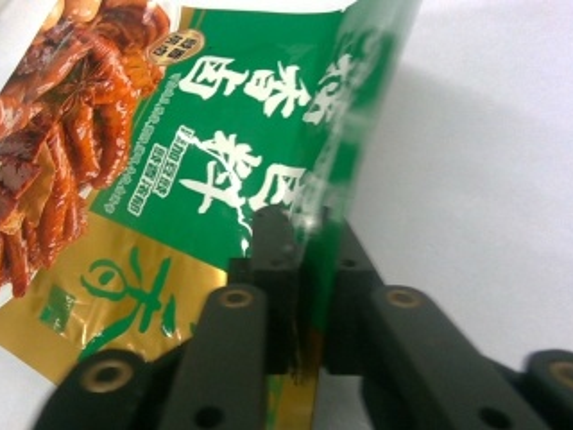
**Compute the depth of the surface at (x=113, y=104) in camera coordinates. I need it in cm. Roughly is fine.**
Roughly 15 centimetres.

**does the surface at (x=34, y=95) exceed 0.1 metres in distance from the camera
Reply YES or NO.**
YES.

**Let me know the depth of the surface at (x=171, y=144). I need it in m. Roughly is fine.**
Roughly 0.14 metres.

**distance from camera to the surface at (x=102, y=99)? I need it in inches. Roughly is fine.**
Roughly 6 inches.

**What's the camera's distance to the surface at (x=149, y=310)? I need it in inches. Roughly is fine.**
Roughly 5 inches.

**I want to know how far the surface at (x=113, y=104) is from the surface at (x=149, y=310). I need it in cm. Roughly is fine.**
Roughly 9 centimetres.

